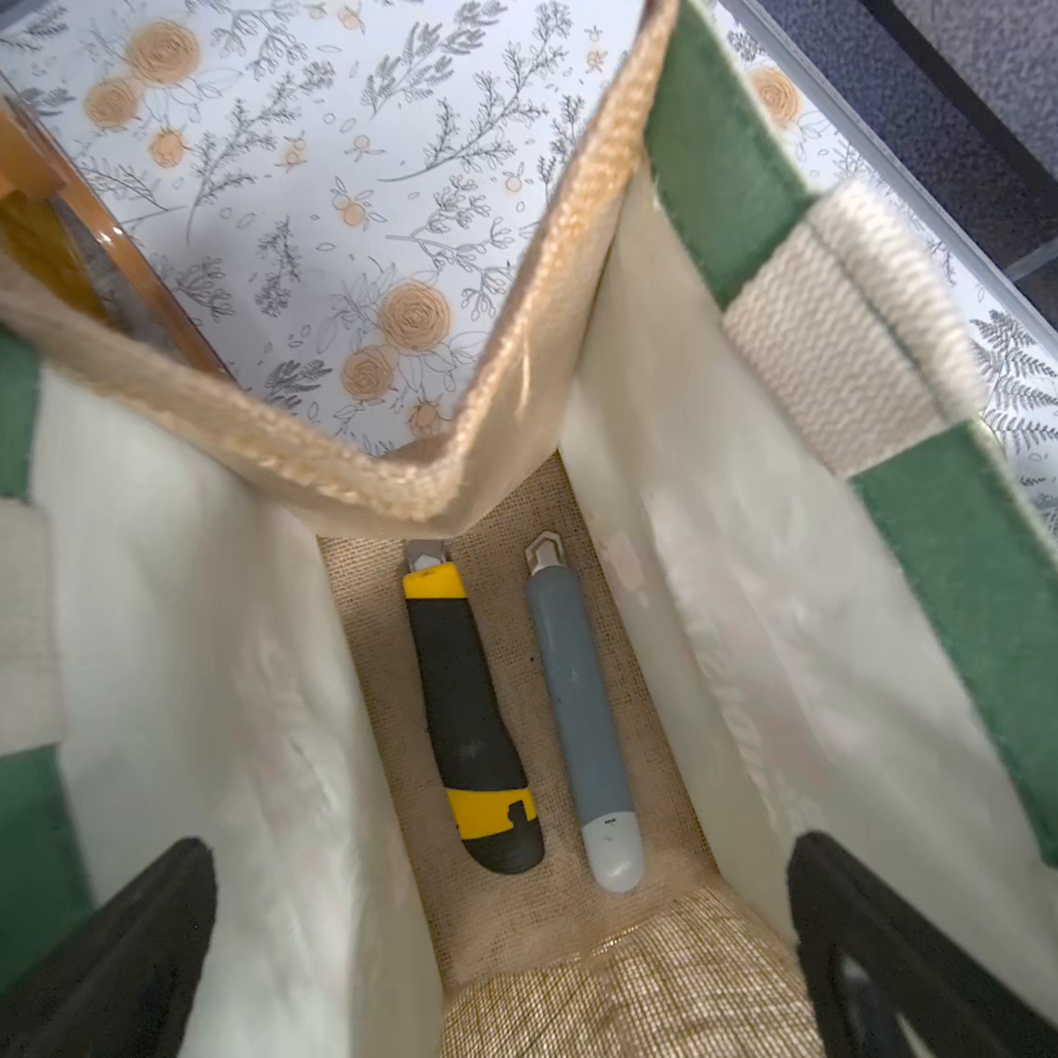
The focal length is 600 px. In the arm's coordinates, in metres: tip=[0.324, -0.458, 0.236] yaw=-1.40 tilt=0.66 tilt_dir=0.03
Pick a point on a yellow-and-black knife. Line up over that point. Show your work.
Yellow-and-black knife: at (473, 722)
Where the gripper would land: (451, 716)
Gap right in the image ≈ 0.012 m
Gap up in the image ≈ -0.003 m
Image right, in the arm's axes = (cos(yaw), sin(yaw)) = (cos(-1.40), sin(-1.40)) = (0.170, -0.985)
Image up, in the arm's axes = (-sin(yaw), cos(yaw)) = (0.985, 0.170)
Move = gap right × image right + gap up × image up = 0.012 × (0.170, -0.985) + (-0.003) × (0.985, 0.170) = (-0.001, -0.012) m
New position = tip + move = (0.324, -0.458) + (-0.001, -0.012) = (0.323, -0.470) m
Distance to move = √((-0.001)² + (-0.012)²) = 0.012 m
Lined up already (within 0.02 m)? 0.012 < 0.02, so yes
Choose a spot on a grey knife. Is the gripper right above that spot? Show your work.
Grey knife: at (581, 722)
Where the gripper would land: (451, 716)
Gap right in the image ≈ 0.067 m
Gap up in the image ≈ -0.004 m
Image right, in the arm's axes = (cos(yaw), sin(yaw)) = (cos(-1.40), sin(-1.40)) = (0.170, -0.985)
Image up, in the arm's axes = (-sin(yaw), cos(yaw)) = (0.985, 0.170)
Move = gap right × image right + gap up × image up = 0.067 × (0.170, -0.985) + (-0.004) × (0.985, 0.170) = (0.007, -0.067) m
New position = tip + move = (0.324, -0.458) + (0.007, -0.067) = (0.331, -0.525) m
Distance to move = √(0.007² + (-0.067)²) = 0.067 m
Lined up (within 0.02 m)? 0.067 ≥ 0.02, so no
